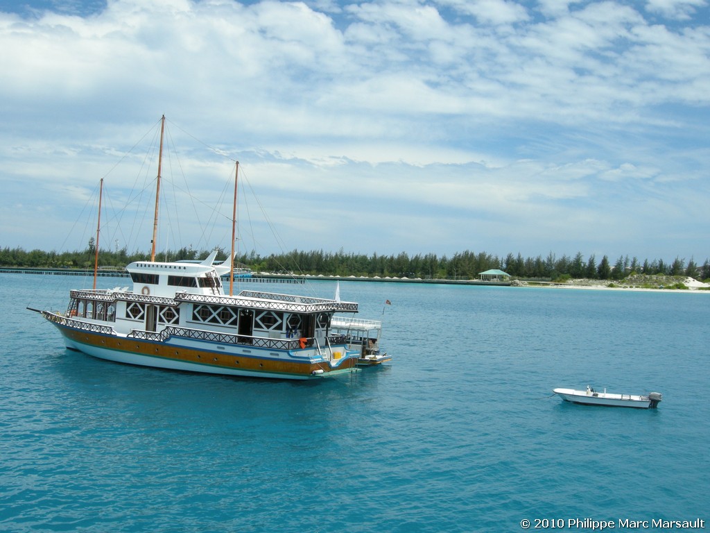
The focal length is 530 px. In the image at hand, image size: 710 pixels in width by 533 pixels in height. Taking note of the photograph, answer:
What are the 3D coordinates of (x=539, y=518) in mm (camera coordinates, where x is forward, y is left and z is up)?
(16641, -5819, -7945)

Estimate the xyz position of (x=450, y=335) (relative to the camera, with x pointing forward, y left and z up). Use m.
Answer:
(58.28, -10.55, -7.64)

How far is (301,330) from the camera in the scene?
3322cm

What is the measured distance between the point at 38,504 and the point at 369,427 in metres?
13.4

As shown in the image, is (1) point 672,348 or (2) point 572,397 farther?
(1) point 672,348

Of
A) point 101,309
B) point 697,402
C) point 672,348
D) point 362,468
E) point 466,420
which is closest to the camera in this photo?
point 362,468

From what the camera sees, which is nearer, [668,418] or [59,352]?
[668,418]

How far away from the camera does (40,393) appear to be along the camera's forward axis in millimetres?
27391

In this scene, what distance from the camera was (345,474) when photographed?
62.8 feet

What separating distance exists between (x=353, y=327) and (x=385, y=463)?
20671 mm

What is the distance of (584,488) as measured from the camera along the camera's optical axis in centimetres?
1886

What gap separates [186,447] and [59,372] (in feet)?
54.7

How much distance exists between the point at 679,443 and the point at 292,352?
796 inches

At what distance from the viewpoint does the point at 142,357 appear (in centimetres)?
3434

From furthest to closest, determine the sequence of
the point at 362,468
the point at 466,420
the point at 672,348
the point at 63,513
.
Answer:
the point at 672,348, the point at 466,420, the point at 362,468, the point at 63,513

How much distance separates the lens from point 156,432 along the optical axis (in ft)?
72.8

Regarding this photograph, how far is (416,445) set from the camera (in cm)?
2227

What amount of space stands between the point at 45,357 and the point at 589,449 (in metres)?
35.2

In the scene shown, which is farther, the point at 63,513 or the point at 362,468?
the point at 362,468

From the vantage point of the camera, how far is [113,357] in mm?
35781

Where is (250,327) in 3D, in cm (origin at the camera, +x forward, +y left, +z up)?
(3338, 662, -389)

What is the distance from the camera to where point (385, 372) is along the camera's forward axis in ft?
122

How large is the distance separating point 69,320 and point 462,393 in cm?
2797
